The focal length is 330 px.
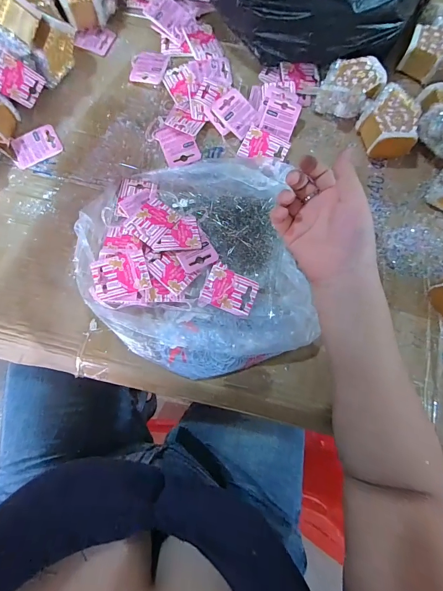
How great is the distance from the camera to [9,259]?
39.7 cm

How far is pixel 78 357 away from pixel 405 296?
40.0cm

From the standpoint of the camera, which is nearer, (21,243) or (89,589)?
(89,589)

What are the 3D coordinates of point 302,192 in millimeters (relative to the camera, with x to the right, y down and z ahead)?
(89, -114, 360)

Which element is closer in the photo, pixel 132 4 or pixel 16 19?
pixel 16 19

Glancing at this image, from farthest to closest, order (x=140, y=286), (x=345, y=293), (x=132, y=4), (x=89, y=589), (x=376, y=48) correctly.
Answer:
(x=132, y=4) > (x=376, y=48) > (x=140, y=286) > (x=345, y=293) > (x=89, y=589)

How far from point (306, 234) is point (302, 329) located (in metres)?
0.105

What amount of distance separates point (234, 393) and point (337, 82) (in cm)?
41.3

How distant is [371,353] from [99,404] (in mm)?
374

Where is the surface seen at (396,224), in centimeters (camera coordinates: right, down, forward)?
(22.5, -9.3, 43.1)

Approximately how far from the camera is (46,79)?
16.24 inches

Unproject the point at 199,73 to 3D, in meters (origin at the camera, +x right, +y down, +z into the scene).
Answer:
(-0.031, -0.320, 0.445)

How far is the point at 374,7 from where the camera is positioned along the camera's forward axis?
1.231 ft

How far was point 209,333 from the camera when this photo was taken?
1.231 feet

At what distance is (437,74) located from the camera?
1.455 ft

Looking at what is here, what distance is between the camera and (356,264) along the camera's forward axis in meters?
0.313

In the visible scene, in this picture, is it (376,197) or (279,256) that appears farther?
(376,197)

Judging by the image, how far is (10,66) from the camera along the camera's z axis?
37.1cm

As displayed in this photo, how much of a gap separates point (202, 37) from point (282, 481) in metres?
0.654

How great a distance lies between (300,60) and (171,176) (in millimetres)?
234

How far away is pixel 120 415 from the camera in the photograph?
1.752 feet

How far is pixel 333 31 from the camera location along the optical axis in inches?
15.30

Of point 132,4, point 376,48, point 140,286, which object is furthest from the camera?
point 132,4
